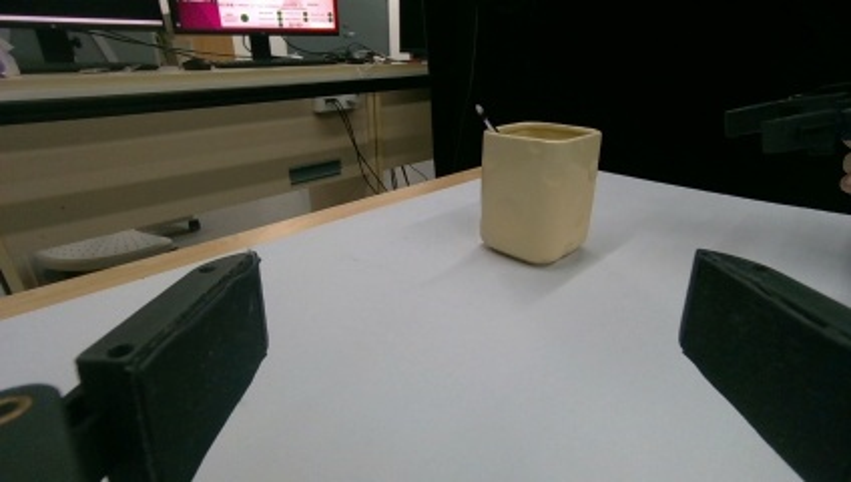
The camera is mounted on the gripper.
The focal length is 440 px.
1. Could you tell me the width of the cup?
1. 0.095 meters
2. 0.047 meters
1
